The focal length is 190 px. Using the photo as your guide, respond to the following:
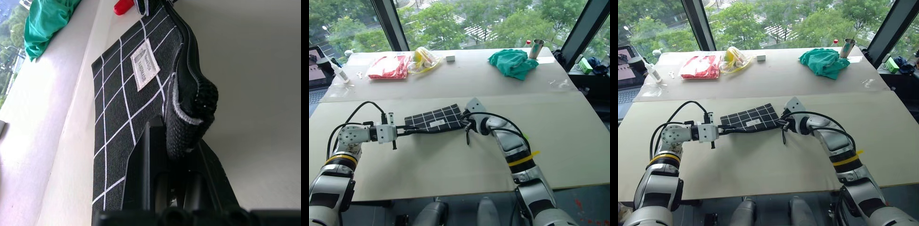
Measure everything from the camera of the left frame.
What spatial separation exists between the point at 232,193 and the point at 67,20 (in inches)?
19.27

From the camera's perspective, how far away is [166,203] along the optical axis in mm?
61

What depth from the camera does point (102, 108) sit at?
17.3 cm

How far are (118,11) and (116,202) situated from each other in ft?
0.763

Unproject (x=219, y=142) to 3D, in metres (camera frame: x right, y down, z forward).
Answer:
(0.036, 0.015, 0.095)

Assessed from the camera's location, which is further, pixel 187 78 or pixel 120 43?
pixel 120 43

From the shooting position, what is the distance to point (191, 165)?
0.200 feet

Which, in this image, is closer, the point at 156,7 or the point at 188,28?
the point at 188,28

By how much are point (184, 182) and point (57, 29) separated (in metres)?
0.489

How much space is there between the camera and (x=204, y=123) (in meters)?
0.057

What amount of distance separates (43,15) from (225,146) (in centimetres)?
47.7

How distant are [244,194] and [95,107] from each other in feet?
0.483

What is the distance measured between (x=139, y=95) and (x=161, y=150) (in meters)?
0.079

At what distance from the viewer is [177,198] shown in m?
0.069

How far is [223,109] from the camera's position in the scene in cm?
10.3

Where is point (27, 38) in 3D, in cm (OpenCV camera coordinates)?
(-30.0, -18.4, 44.6)

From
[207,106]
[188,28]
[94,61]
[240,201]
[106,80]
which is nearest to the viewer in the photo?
[207,106]

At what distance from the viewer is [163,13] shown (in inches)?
6.21

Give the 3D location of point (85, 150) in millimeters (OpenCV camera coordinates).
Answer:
(-58, 33, 168)

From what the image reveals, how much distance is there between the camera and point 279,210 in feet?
0.151

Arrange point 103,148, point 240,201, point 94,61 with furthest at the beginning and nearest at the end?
point 94,61 > point 103,148 > point 240,201

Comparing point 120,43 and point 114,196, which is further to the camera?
point 120,43

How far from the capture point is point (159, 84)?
0.126 metres
